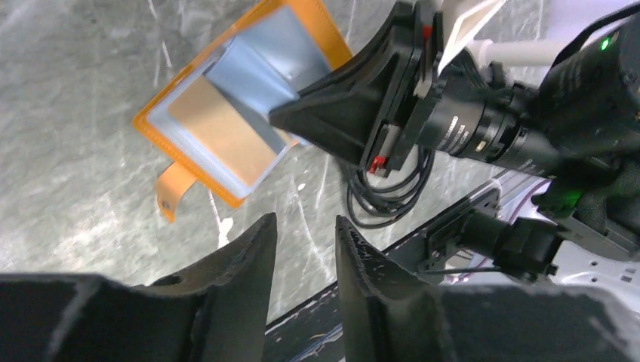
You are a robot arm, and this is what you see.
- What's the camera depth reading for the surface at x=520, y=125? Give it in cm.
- ~19.3 cm
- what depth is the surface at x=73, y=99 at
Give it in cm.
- ~19.4 cm
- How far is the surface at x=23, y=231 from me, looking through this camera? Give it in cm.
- ~19.7 cm
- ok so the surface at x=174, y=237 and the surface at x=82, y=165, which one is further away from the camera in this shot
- the surface at x=174, y=237
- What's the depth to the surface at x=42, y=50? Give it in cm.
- ~18.1 cm
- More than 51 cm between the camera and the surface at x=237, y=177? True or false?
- false
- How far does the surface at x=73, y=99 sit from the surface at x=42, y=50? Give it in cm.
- ~2.8 cm
